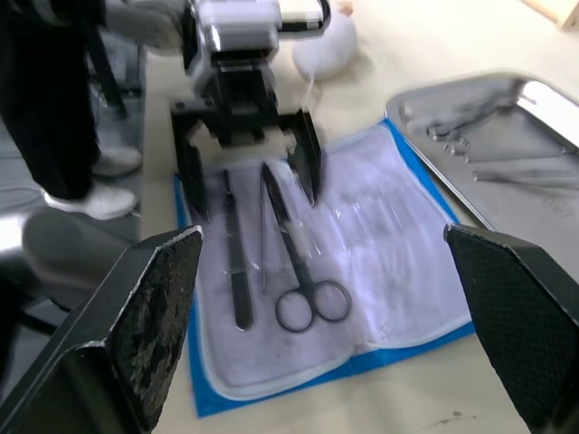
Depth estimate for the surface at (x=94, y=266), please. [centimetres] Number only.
36.1
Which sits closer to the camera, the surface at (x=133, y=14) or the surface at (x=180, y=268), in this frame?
surface at (x=180, y=268)
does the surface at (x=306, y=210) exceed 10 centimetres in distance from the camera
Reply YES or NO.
YES
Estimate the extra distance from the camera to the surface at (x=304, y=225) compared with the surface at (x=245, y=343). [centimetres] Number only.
5.1
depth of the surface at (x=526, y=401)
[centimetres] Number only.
6.8
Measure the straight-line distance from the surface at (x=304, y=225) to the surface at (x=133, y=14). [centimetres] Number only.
20.8
